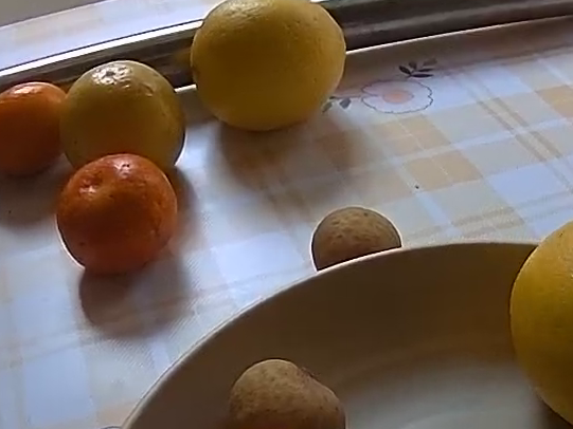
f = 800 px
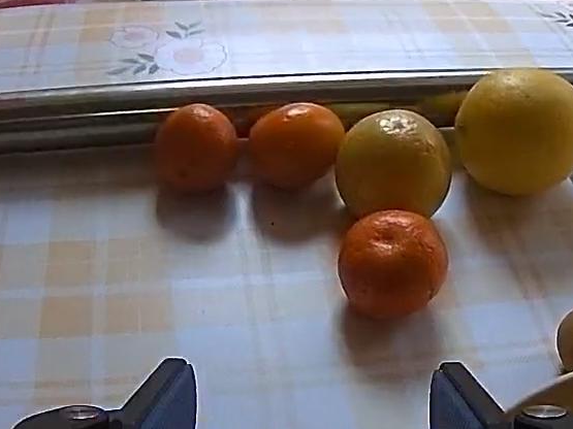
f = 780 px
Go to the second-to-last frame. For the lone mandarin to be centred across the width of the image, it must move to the right.
